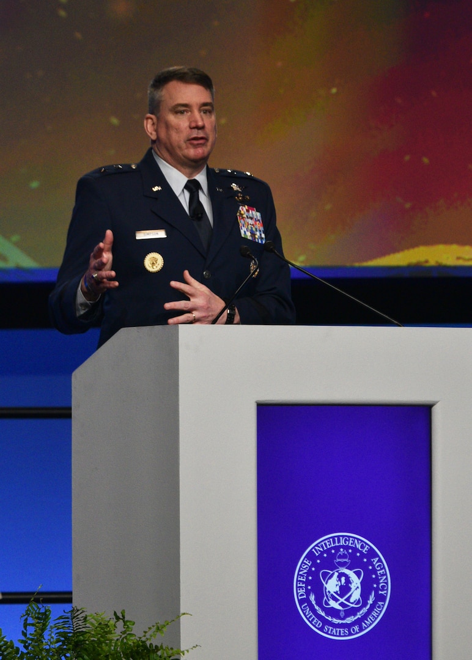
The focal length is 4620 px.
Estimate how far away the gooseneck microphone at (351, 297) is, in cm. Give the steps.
Edge pixels: (264, 243), (398, 326)
Actual size across the line of sight ≈ 36.2 cm
Size in the image = √((398 − 264)² + (326 − 243)²) = 158 px
Distance from the camera = focal length × actual size / size in the image = 4620 × 36.2 / 158 = 1058.5 cm
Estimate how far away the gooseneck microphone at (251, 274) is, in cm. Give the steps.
Edge pixels: (245, 246), (215, 324)
Actual size across the line of sight ≈ 19.3 cm
Size in the image = √((245 − 215)² + (324 − 246)²) = 84 px
Distance from the camera = focal length × actual size / size in the image = 4620 × 19.3 / 84 = 1061.5 cm
